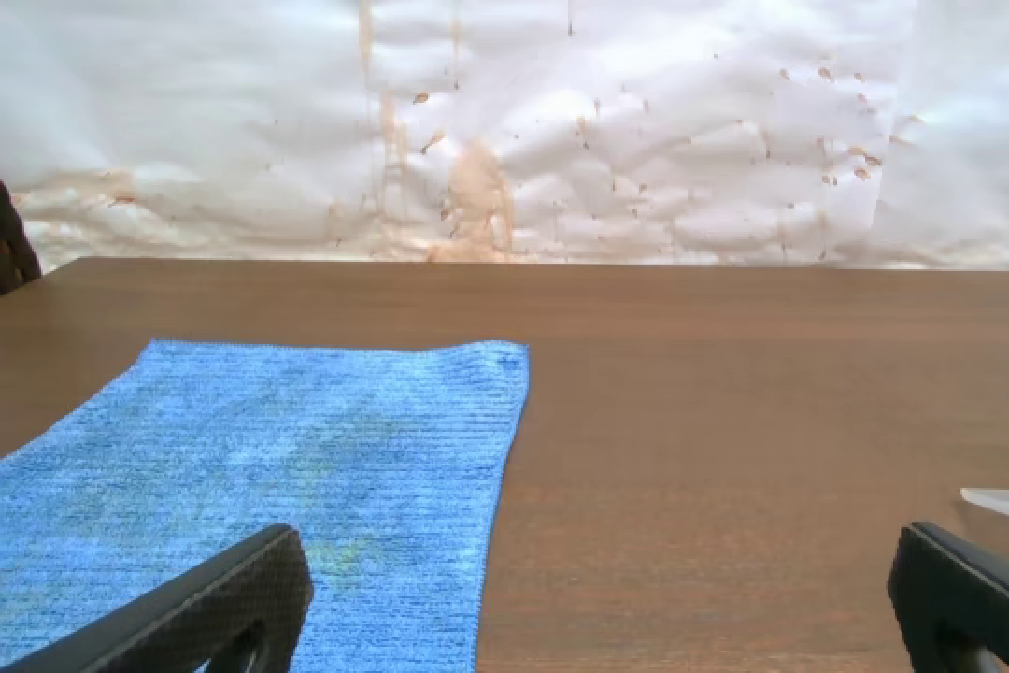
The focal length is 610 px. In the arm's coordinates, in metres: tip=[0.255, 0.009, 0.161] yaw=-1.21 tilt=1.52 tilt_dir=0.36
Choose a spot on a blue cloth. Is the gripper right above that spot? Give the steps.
Blue cloth: at (339, 442)
Going straight down, the gripper lands: below the picture
Offset right in the picture: about -0.165 m
Offset up in the picture: about 0.219 m
Picture right, in the arm's axes = (cos(yaw), sin(yaw)) = (cos(-1.21), sin(-1.21)) = (0.353, -0.936)
Picture up, in the arm's axes = (-sin(yaw), cos(yaw)) = (0.936, 0.353)
Move = offset right * picture right + offset up * picture up = -0.165 * (0.353, -0.936) + 0.219 * (0.936, 0.353) = (0.147, 0.232) m
New position = tip + move = (0.255, 0.009) + (0.147, 0.232) = (0.402, 0.241) m
Length of the move = sqrt(0.147^2 + 0.232^2) = 0.275 m
Lined up (within 0.02 m)? 0.275 >= 0.02, so no
